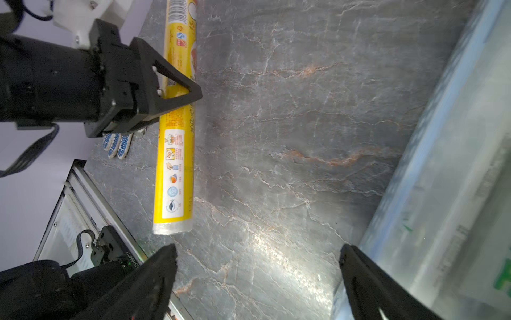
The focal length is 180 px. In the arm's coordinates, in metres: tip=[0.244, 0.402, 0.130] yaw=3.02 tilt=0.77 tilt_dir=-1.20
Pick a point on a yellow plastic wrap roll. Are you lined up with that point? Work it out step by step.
Yellow plastic wrap roll: pixel (174, 166)
Spot straight below the gripper: (300, 225)
Error right in the picture ≈ -0.116 m
Error up in the picture ≈ 0.058 m
Picture right, in the arm's axes = (cos(yaw), sin(yaw)) = (cos(3.02), sin(3.02)) = (-0.993, 0.121)
Picture up, in the arm's axes = (-sin(yaw), cos(yaw)) = (-0.121, -0.993)
Move = error right * picture right + error up * picture up = -0.116 * (-0.993, 0.121) + 0.058 * (-0.121, -0.993) = (0.108, -0.072) m
Goal = tip + move = (0.244, 0.402) + (0.108, -0.072) = (0.352, 0.330) m
Length of the move = sqrt(0.108^2 + (-0.072)^2) = 0.130 m
Lined up (within 0.02 m)? 0.130 >= 0.02, so no
